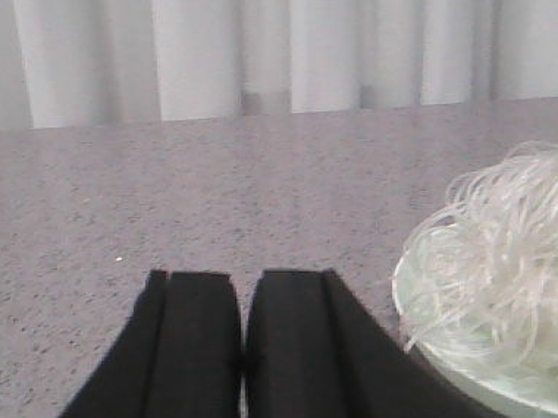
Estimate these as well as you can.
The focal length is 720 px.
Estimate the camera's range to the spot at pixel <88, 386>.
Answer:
About 8.3 cm.
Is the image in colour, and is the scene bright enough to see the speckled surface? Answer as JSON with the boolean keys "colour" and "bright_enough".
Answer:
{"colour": true, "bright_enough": true}
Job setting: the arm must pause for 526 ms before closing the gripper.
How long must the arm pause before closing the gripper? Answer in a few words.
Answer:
526 ms
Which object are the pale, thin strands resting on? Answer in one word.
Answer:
Plate
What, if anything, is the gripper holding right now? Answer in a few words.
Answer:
Nothing
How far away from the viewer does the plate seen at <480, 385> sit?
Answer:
About 31.6 cm.
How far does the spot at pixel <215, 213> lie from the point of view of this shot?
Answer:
About 52.5 cm.
